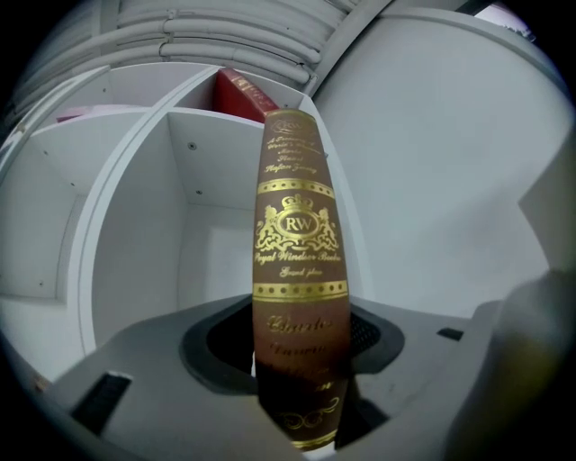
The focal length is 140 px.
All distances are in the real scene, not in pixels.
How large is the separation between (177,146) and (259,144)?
0.13 m

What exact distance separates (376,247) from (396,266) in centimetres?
9.8

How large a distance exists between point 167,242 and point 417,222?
61.7 cm

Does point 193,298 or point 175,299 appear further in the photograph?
point 193,298

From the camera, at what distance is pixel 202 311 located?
0.204ft

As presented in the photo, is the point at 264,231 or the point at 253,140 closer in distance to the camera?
the point at 264,231

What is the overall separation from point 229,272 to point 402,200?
55.6 cm

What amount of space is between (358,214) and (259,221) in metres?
0.55

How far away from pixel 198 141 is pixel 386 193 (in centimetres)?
55.1

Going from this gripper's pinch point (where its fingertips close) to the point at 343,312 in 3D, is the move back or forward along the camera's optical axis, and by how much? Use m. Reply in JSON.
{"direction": "back", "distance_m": 0.047}

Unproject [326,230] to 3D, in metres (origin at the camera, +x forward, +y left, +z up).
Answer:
(0.072, -0.019, -0.001)

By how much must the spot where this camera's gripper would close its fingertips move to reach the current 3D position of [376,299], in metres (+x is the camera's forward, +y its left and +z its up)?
(0.307, -0.305, -0.205)

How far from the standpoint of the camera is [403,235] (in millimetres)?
364

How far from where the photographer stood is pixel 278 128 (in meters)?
0.10

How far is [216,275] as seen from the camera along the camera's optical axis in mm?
280

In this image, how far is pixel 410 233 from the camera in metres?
0.34

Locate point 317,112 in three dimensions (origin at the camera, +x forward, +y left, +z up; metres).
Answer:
(0.285, -0.068, 0.303)

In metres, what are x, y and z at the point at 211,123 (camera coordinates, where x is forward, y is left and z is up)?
(0.142, 0.109, 0.144)

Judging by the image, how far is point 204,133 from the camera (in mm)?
153

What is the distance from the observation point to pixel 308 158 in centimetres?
8.7

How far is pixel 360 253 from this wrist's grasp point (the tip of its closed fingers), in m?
0.10

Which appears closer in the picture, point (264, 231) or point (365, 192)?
point (264, 231)

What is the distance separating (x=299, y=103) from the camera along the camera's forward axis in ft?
1.12

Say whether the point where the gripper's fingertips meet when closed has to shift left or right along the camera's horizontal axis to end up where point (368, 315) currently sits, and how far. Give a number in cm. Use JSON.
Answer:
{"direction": "right", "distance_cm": 3.6}

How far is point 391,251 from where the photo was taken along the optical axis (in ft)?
1.30

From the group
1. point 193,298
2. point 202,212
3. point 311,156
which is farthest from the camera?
point 202,212

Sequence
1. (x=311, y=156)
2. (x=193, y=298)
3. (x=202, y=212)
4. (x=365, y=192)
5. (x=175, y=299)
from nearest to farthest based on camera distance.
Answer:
(x=311, y=156) < (x=175, y=299) < (x=193, y=298) < (x=202, y=212) < (x=365, y=192)
